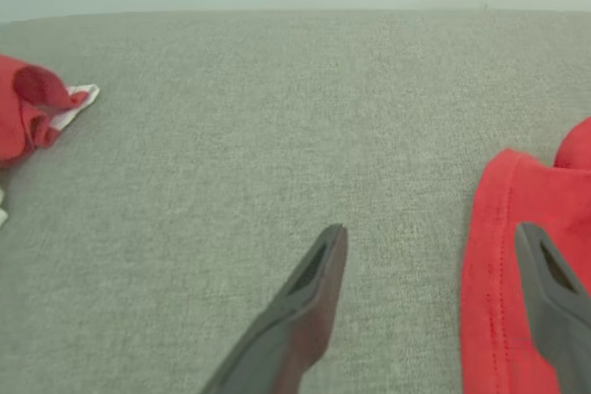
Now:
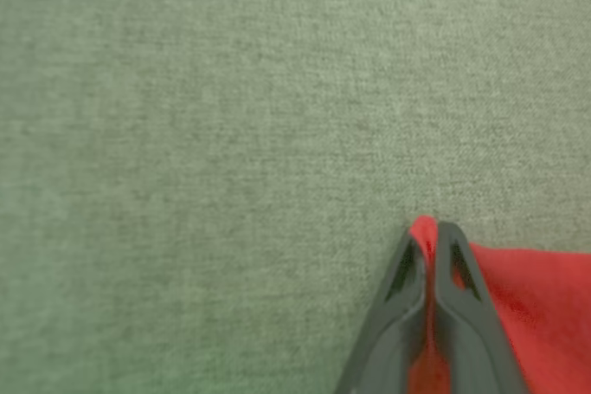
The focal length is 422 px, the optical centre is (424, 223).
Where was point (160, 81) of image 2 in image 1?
[385, 99]
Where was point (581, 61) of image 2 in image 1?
[559, 84]
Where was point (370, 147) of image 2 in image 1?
[463, 115]
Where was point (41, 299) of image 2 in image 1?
[356, 154]
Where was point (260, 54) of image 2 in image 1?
[418, 90]
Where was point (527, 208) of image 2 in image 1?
[534, 133]
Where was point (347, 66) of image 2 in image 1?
[451, 92]
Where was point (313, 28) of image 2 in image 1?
[437, 82]
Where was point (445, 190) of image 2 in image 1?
[496, 128]
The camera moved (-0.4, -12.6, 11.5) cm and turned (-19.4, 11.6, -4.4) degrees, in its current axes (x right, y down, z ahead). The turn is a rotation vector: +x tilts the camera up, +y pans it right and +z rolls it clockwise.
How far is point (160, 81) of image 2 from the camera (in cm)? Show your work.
Match in image 1: (385, 99)
Lens distortion: small
Corrected for the turn = (385, 99) rotated by (19.4, -11.6, 4.4) degrees = (297, -99)
Shift in y = -99 − 81 = -180 px
Pixels from centre = -99 − 223 = -322 px
Depth = (focal length × move down − pixels from centre × move ahead) / shift = (422 × (-12.6) − (-322) × 11.5) / (-180) = (-5317.2 − (-3703)) / (-180) = -1614.2 / (-180) = 9.0 cm
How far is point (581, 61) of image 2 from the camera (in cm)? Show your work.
Match in image 1: (559, 84)
Lens distortion: small
Corrected for the turn = (559, 84) rotated by (19.4, -11.6, 4.4) degrees = (502, -80)
Shift in y = -80 − 61 = -141 px
Pixels from centre = -80 − 223 = -303 px
Depth = (focal length × move down − pixels from centre × move ahead) / shift = (422 × (-12.6) − (-303) × 11.5) / (-141) = (-5317.2 − (-3484.5)) / (-141) = -1832.7 / (-141) = 13.0 cm
